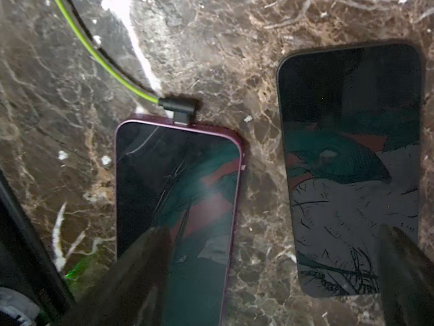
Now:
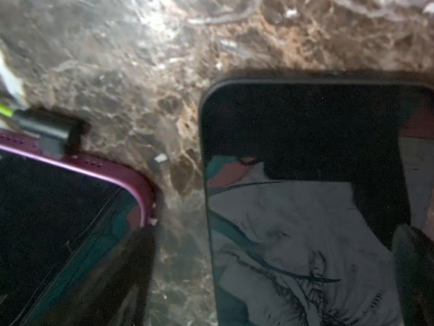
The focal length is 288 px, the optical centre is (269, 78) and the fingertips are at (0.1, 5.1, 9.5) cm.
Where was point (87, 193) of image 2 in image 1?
[203, 150]
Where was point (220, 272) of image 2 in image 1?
[292, 196]
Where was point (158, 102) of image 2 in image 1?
[246, 81]
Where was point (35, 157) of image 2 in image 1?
[172, 127]
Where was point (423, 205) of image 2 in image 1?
[419, 125]
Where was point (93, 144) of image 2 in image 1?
[204, 116]
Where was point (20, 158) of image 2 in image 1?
[162, 129]
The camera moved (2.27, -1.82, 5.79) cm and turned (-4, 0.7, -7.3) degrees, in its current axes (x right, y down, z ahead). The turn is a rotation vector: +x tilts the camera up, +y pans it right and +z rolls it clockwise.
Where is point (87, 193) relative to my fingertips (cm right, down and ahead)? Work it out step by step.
Same point in image 1: (203, 150)
Lens distortion: small
Without the rotation = (203, 150) rotated by (4, -0.7, 7.3) degrees = (193, 120)
Shift in x = 193 - 87 = 106 px
Pixels from centre = 193 - 269 = -76 px
Depth = (focal length * move right - pixels from centre * move ahead) / shift = (288 * 2.27 - (-76) * 5.79) / 106 = (653.76 - (-440.04)) / 106 = 1093.8 / 106 = 10.3 cm
Right of the camera: about -6.5 cm
Down from the camera: about 3.8 cm
Offset = (right, down, depth) - fingertips = (-6.5, 3.8, 10.3) - (0.1, 5.1, 9.5) = (-6.6, -1.3, 0.8) cm
Between the fingers? no
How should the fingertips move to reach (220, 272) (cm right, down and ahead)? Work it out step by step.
Same point in image 1: (292, 196)
Lens distortion: small
Without the rotation = (292, 196) rotated by (4, -0.7, 7.3) degrees = (274, 175)
Shift in y = 175 - 272 = -97 px
Pixels from centre = 175 - 78 = 97 px
Depth = (focal length * move down - pixels from centre * move ahead) / shift = (288 * (-1.82) - 97 * 5.79) / (-97) = (-524.16 - 561.63) / (-97) = -1085.79 / (-97) = 11.2 cm
Right of the camera: about -1.9 cm
Down from the camera: about 7.0 cm
Offset = (right, down, depth) - fingertips = (-1.9, 7.0, 11.2) - (0.1, 5.1, 9.5) = (-2.0, 1.9, 1.7) cm
Between the fingers? no
